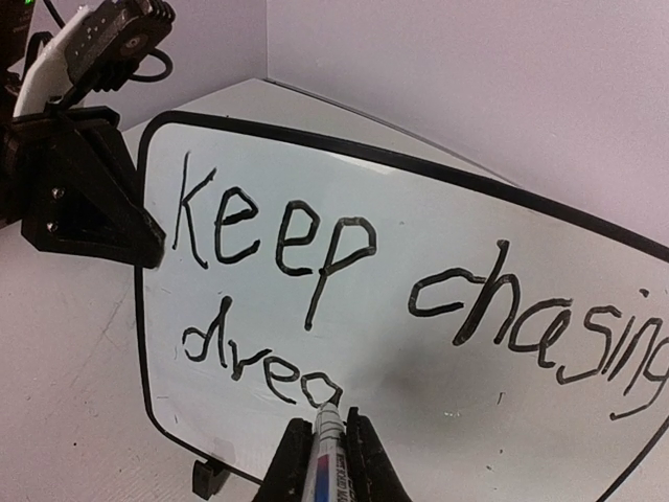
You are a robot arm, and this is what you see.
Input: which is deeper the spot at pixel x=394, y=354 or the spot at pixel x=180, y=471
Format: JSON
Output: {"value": "spot at pixel x=180, y=471"}
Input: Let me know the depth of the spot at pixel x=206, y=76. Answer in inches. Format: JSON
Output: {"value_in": 25.8}
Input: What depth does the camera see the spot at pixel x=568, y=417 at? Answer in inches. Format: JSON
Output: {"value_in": 5.2}
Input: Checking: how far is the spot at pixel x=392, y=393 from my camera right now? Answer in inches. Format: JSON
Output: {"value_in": 6.0}
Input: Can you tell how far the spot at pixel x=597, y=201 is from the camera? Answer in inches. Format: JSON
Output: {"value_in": 17.1}
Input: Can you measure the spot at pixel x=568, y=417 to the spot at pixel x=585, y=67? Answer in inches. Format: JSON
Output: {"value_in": 18.1}
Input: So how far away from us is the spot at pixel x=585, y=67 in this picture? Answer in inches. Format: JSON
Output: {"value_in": 13.9}
